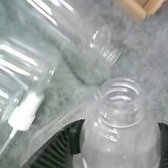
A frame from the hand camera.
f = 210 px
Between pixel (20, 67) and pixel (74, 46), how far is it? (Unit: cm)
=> Roughly 6.2cm.
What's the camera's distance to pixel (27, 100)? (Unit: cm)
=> Its depth is about 23.7cm.
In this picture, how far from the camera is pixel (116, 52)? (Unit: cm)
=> The depth is 22.9cm.
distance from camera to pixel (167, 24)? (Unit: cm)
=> About 21.6cm.
